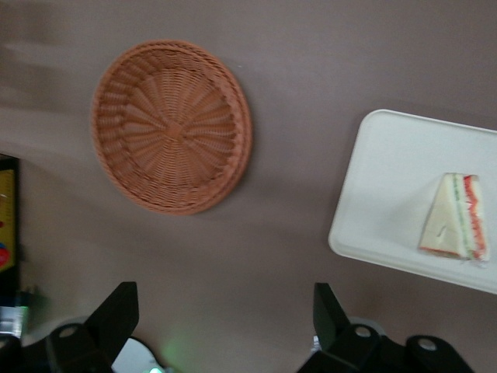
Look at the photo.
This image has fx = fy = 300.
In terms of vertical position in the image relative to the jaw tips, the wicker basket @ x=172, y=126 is further up.
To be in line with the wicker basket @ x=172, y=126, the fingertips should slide 12.9 centimetres to the left.
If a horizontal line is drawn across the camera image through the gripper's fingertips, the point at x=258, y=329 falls below it.
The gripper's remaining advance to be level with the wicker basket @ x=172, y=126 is 41.0 centimetres.
